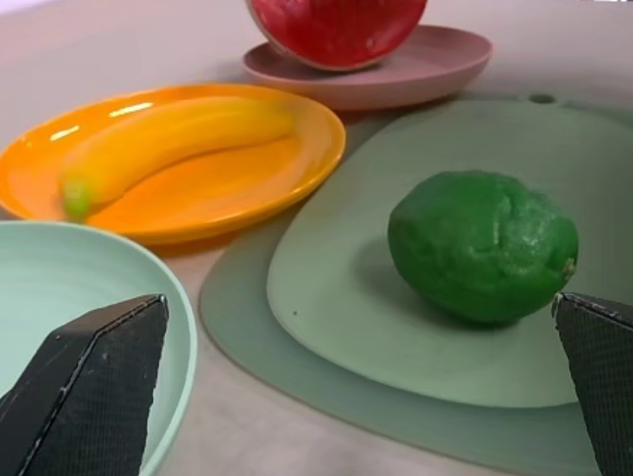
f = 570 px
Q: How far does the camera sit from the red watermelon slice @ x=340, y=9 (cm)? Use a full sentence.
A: Looking through the camera, the red watermelon slice @ x=340, y=9 is about 45 centimeters away.
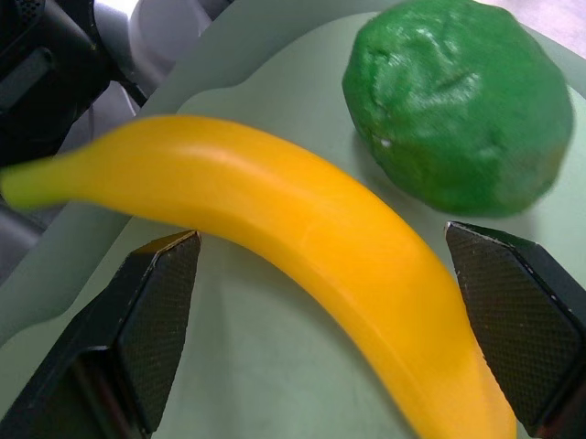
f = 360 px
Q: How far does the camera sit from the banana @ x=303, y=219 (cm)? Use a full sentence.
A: Looking through the camera, the banana @ x=303, y=219 is about 10 centimeters away.
